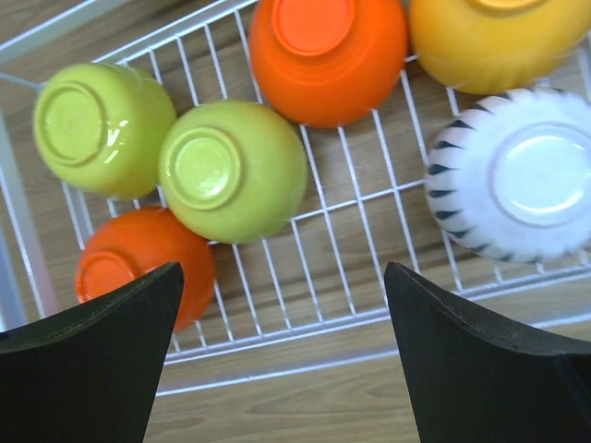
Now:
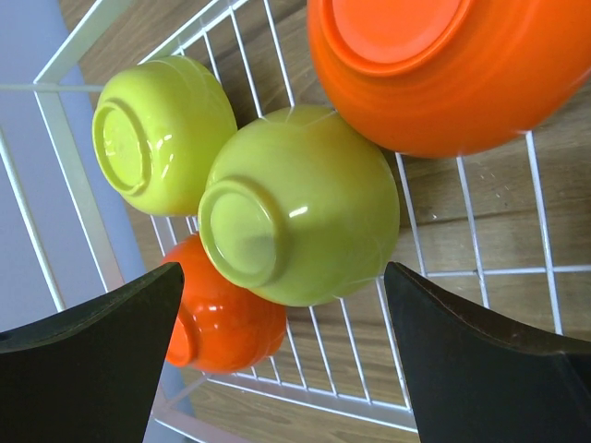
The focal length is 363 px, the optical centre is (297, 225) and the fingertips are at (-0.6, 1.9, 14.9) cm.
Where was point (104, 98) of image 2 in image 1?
[61, 80]
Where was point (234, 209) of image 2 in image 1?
[201, 151]
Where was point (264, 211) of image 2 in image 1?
[231, 148]
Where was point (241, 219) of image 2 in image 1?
[206, 157]
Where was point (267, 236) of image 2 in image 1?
[228, 168]
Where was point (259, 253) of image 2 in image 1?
[221, 180]
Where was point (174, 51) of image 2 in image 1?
[118, 61]
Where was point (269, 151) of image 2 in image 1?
[228, 114]
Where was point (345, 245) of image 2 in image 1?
[277, 185]
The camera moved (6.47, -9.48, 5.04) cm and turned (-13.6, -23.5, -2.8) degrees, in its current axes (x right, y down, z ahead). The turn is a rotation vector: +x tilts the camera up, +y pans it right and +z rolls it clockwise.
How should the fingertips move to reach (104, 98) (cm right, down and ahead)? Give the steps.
In image 1: (61, 80)
Lens distortion: small
With the camera's turn undone = (61, 80) rotated by (13.6, 23.5, 2.8) degrees = (229, -7)
Parallax in x = 229 − 104 = 125 px
Pixels from centre = 229 − 297 = -68 px
Depth = (focal length × move right − pixels from centre × move ahead) / parallax = (363 × 6.47 − (-68) × 5.04) / 125 = (2348.61 − (-342.72)) / 125 = 2691.33 / 125 = 21.5 cm
Right of the camera ≈ -11.6 cm
Down from the camera ≈ -7.7 cm
From the fingertips = (right, down, depth) − fingertips = (-11.6, -7.7, 21.5) − (-0.6, 1.9, 14.9) = (-11.0, -9.6, 6.6) cm
Between the fingers? no
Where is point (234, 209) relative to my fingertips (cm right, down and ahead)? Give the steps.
In image 1: (201, 151)
Lens distortion: small
With the camera's turn undone = (201, 151) rotated by (13.6, 23.5, 2.8) degrees = (358, 55)
Parallax in y = 55 − 209 = -154 px
Pixels from centre = 55 − 225 = -170 px
Depth = (focal length × move down − pixels from centre × move ahead) / parallax = (363 × (-9.48) − (-170) × 5.04) / (-154) = (-3441.24 − (-856.8)) / (-154) = -2584.44 / (-154) = 16.8 cm
Right of the camera = (x − centre x) × depth / focal length = (234 − 297) × 16.8 / 363 = -2.9 cm
Down from the camera = (y − centre y) × depth / focal length = (209 − 225) × 16.8 / 363 = -0.7 cm
From the fingertips = (right, down, depth) − fingertips = (-2.9, -0.7, 16.8) − (-0.6, 1.9, 14.9) = (-2.3, -2.6, 1.9) cm
Between the fingers? no
